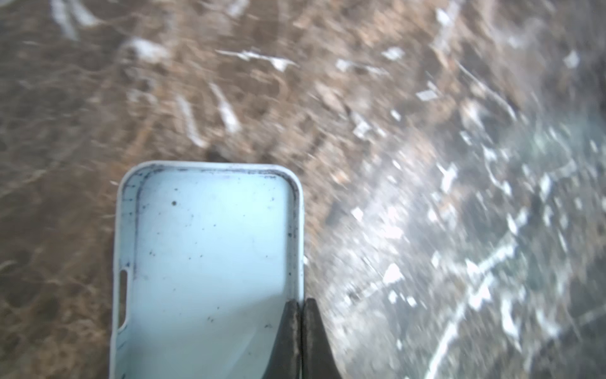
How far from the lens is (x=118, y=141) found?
9.3 cm

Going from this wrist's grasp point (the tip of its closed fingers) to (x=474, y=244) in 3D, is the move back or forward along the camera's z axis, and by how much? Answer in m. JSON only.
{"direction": "forward", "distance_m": 0.021}

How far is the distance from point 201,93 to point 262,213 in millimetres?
59

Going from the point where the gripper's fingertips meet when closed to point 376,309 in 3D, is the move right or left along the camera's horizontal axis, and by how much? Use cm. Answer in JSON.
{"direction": "right", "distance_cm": 3.9}

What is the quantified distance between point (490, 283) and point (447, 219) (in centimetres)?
4.2

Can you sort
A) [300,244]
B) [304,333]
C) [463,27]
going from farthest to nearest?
[463,27], [300,244], [304,333]

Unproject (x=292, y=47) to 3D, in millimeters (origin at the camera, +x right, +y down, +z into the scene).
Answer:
(-4, -65, 105)

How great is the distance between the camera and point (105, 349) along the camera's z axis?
0.090m

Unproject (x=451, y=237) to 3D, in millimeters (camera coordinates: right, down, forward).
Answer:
(81, 24, 113)

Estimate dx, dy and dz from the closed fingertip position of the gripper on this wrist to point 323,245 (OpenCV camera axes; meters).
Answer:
(0.012, -0.025, 0.009)

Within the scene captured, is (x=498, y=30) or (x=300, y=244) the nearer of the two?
(x=300, y=244)

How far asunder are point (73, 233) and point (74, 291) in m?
0.023

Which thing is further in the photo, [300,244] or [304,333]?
[300,244]

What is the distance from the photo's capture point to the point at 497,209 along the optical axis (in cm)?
11.7

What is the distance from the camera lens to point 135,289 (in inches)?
3.60

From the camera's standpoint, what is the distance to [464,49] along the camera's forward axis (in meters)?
0.117

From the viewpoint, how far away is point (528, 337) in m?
0.118

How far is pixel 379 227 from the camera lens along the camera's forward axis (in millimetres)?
107

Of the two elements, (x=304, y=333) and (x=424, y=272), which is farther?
(x=424, y=272)

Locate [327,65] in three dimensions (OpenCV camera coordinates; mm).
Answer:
(14, -58, 107)

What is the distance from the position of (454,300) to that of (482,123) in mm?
91

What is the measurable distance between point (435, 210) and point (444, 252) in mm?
21

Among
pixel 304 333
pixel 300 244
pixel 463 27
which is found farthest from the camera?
pixel 463 27

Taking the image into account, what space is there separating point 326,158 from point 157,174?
78mm

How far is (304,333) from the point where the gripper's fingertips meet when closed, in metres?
0.020

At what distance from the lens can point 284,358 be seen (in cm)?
6.3

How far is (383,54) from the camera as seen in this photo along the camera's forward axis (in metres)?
0.111
